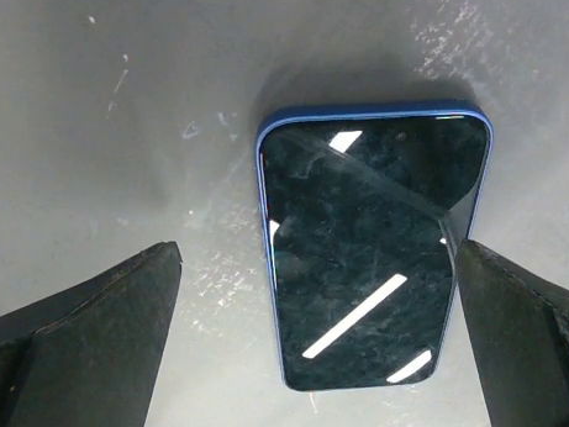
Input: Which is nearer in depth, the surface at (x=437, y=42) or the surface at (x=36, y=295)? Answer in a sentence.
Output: The nearer one is the surface at (x=437, y=42).
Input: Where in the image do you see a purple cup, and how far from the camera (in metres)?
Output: I can't answer that: there isn't a purple cup in the photo.
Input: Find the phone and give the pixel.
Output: (x=368, y=246)
